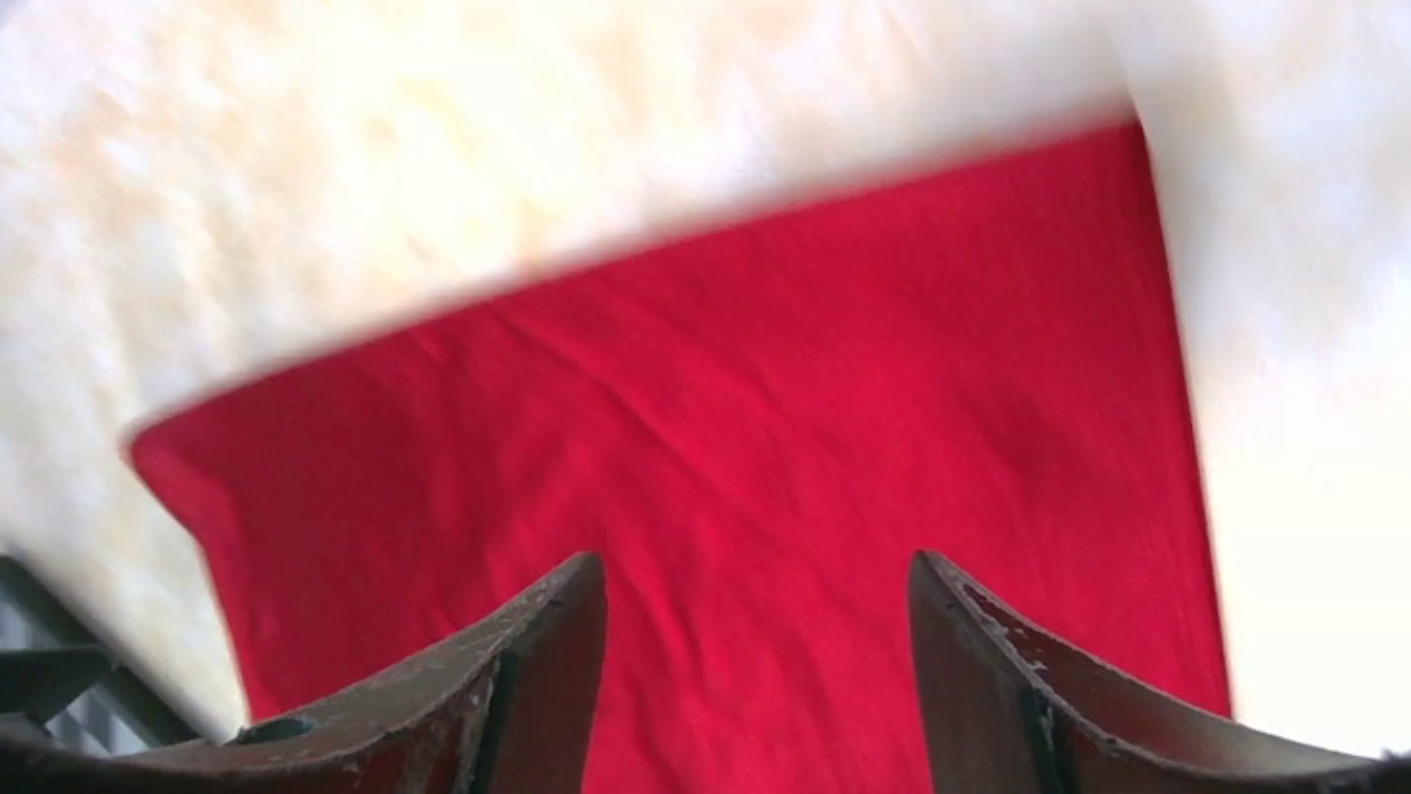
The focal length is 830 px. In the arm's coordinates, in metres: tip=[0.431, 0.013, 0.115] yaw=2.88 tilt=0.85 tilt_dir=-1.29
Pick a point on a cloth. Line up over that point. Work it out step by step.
Cloth: pixel (859, 380)
Going straight down, the gripper lands at: (936, 479)
Error right in the image ~ -0.024 m
Error up in the image ~ 0.027 m
Image right, in the arm's axes = (cos(yaw), sin(yaw)) = (cos(2.88), sin(2.88)) = (-0.966, 0.259)
Image up, in the arm's axes = (-sin(yaw), cos(yaw)) = (-0.259, -0.966)
Move = error right * image right + error up * image up = -0.024 * (-0.966, 0.259) + 0.027 * (-0.259, -0.966) = (0.016, -0.032) m
Target = tip + move = (0.431, 0.013) + (0.016, -0.032) = (0.447, -0.019) m
Length of the move = sqrt(0.016**2 + (-0.032)**2) = 0.036 m
Lined up to begin with (within 0.02 m)? 0.036 >= 0.02, so no
